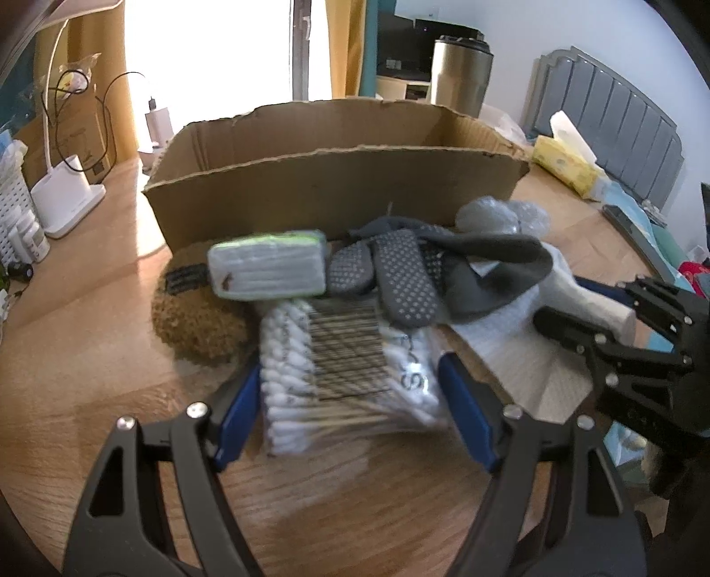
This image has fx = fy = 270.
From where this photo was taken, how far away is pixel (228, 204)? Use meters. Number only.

0.13

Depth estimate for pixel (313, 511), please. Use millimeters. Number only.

81

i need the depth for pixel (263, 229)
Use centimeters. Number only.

15

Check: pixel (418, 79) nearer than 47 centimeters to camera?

no

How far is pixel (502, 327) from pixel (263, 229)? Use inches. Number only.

6

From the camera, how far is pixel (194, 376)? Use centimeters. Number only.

11

